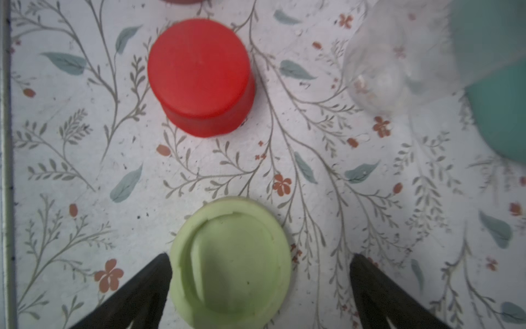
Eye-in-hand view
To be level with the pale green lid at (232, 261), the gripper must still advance 0.024 m.
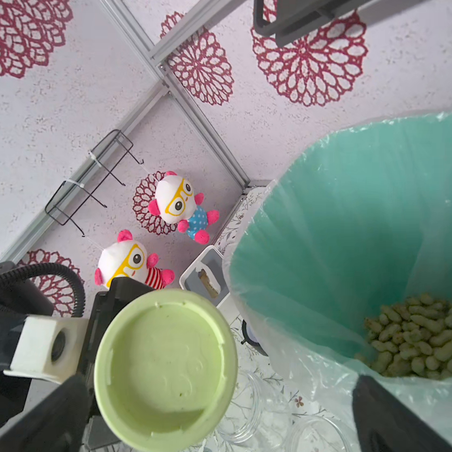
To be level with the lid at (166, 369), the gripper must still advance 0.039 m.
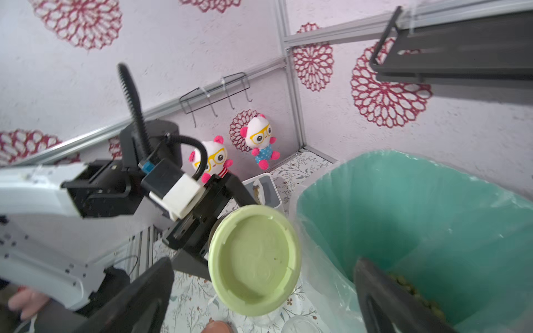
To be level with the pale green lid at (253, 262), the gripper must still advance 0.039 m.
